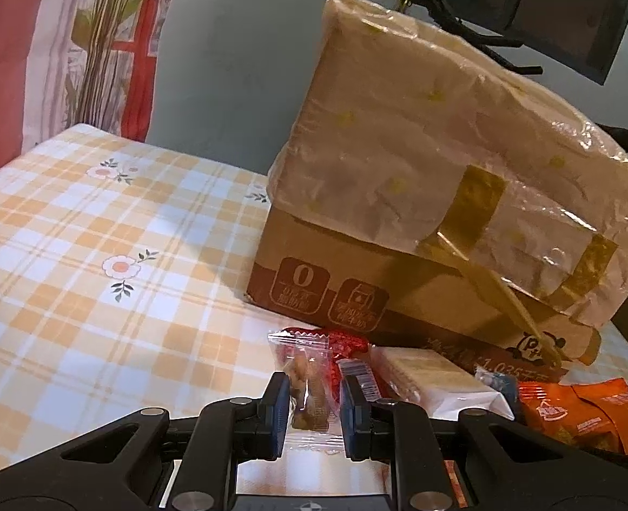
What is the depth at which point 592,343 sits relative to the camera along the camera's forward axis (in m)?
0.28

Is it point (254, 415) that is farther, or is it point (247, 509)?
point (254, 415)

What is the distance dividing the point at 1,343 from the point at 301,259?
0.674 ft

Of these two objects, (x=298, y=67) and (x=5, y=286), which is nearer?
(x=5, y=286)

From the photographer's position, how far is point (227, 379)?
9.24 inches

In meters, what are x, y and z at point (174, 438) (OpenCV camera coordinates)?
(-0.034, 0.044, 0.086)

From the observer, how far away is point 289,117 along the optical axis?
1.46m

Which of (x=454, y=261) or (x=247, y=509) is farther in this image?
(x=454, y=261)

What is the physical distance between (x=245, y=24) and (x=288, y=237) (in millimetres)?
1104

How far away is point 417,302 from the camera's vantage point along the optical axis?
27.7 cm

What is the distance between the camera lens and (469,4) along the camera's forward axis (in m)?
1.46

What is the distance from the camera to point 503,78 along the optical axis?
0.646 ft

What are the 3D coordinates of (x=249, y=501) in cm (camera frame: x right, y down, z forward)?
(-1.1, 4.0, 5.7)

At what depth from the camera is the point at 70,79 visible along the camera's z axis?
47.1 centimetres

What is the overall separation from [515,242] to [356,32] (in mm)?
162

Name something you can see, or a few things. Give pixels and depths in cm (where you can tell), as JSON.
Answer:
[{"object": "orange snack bag", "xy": [586, 416]}, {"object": "red packet", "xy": [348, 346], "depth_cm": 27.9}, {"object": "checked tablecloth", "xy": [51, 300], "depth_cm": 23.2}, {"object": "white wafer pack", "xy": [429, 381], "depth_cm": 21.4}]

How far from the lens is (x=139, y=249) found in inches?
12.18

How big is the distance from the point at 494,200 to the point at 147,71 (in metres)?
0.70
